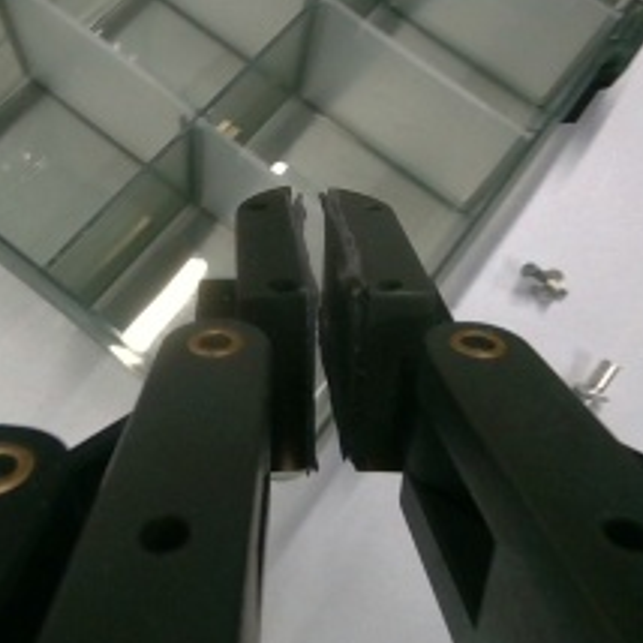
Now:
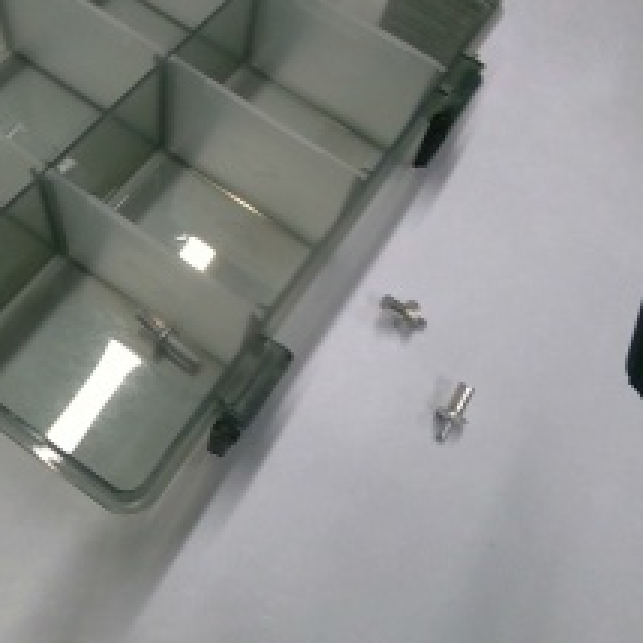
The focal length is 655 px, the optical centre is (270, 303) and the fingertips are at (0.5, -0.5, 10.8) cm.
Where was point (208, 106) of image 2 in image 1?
[357, 51]
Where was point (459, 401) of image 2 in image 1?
[601, 378]
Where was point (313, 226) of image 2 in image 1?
[458, 185]
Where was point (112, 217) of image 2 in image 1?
[261, 169]
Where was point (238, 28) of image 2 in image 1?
out of view
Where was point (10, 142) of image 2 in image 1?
[158, 86]
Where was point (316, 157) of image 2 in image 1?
[476, 112]
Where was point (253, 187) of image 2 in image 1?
[392, 140]
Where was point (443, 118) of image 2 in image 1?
[608, 70]
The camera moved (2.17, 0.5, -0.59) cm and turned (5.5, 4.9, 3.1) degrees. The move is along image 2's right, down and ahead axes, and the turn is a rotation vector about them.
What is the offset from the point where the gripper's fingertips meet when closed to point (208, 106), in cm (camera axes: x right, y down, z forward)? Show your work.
Match in image 1: (357, 51)
Lens distortion: small
With the camera's turn undone = (357, 51) rotated by (-5.5, -4.9, -3.1) degrees = (287, 120)
Shift in x = 287 - 208 = 79 px
Pixels from centre = 287 - 270 = 17 px
Depth = (focal length * move right - pixels from centre * move ahead) / shift = (655 * 2.17 - 17 * (-0.59)) / 79 = (1421.35 - (-10.03)) / 79 = 1431.38 / 79 = 18.1 cm
Right of the camera = (x - centre x) * depth / focal length = (208 - 270) * 18.1 / 655 = -1.7 cm
Down from the camera = (y - centre y) * depth / focal length = (106 - 303) * 18.1 / 655 = -5.4 cm
From the fingertips = (right, down, depth) - fingertips = (-1.7, -5.4, 18.1) - (0.5, -0.5, 10.8) = (-2.2, -4.9, 7.3) cm
Between the fingers? no
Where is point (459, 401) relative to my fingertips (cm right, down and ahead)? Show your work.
Match in image 1: (601, 378)
Lens distortion: small
With the camera's turn undone = (601, 378) rotated by (-5.5, -4.9, -3.1) degrees = (543, 422)
Shift in x = 543 - 459 = 84 px
Pixels from centre = 543 - 270 = 273 px
Depth = (focal length * move right - pixels from centre * move ahead) / shift = (655 * 2.17 - 273 * (-0.59)) / 84 = (1421.35 - (-161.07)) / 84 = 1582.42 / 84 = 18.8 cm
Right of the camera = (x - centre x) * depth / focal length = (459 - 270) * 18.8 / 655 = 5.4 cm
Down from the camera = (y - centre y) * depth / focal length = (401 - 303) * 18.8 / 655 = 2.8 cm
From the fingertips = (right, down, depth) - fingertips = (5.4, 2.8, 18.8) - (0.5, -0.5, 10.8) = (4.9, 3.3, 8.0) cm
Between the fingers? no
